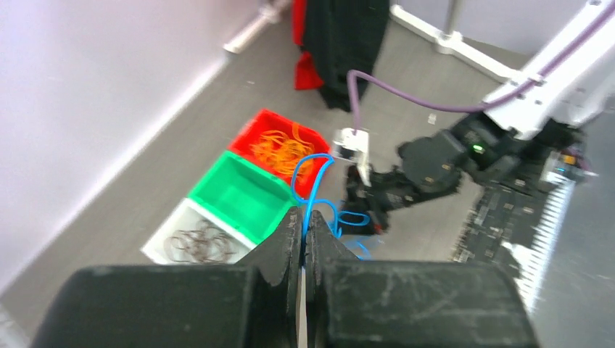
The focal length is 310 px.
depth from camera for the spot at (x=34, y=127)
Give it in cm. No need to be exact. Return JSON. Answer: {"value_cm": 57}
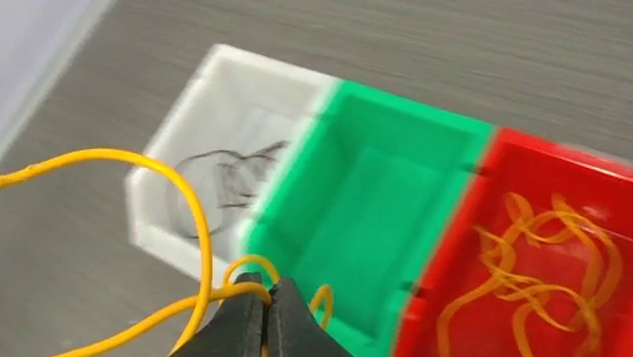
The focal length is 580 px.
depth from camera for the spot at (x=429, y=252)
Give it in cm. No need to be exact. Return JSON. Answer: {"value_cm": 36}
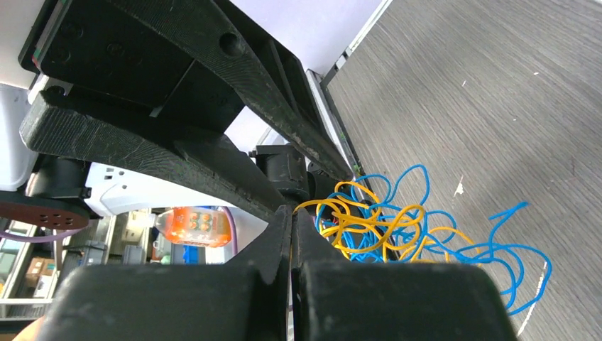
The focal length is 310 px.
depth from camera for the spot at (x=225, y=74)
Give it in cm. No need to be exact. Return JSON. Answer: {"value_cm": 12}
